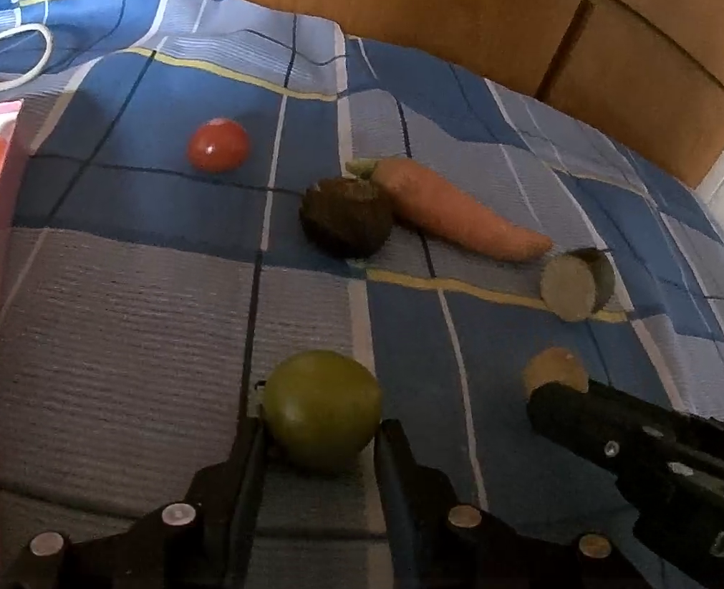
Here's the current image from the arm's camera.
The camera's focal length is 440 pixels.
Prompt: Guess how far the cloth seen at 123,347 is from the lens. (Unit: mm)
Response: approx. 127 millimetres

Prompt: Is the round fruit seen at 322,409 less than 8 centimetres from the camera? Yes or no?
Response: no

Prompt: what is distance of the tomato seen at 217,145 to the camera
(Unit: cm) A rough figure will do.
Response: approx. 19 centimetres

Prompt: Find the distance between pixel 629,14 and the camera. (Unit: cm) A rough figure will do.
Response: approx. 37 centimetres

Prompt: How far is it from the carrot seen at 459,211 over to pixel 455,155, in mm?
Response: approx. 82 millimetres

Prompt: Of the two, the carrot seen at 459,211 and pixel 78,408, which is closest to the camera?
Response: pixel 78,408

